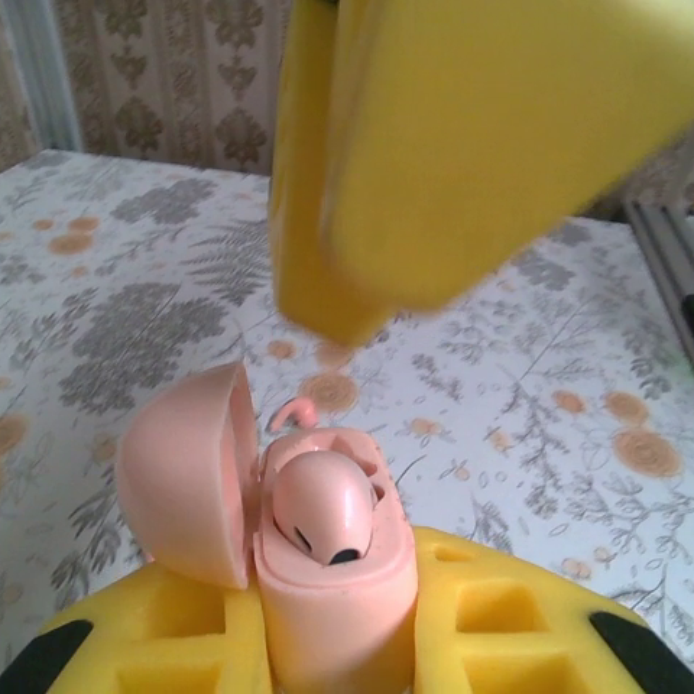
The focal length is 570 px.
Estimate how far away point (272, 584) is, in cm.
6.3
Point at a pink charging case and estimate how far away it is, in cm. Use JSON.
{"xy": [195, 495], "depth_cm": 6.2}
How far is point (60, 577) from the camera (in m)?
0.267
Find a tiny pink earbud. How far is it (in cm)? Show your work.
Location: (323, 492)
Endpoints: (323, 451), (323, 564)
Size in pixels = 564 − 451 = 113 px
Actual size ≈ 1.4 cm
Depth = focal length × actual size / size in pixels = 570 × 1.4 / 113 = 7.1 cm
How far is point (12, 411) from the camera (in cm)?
35.1
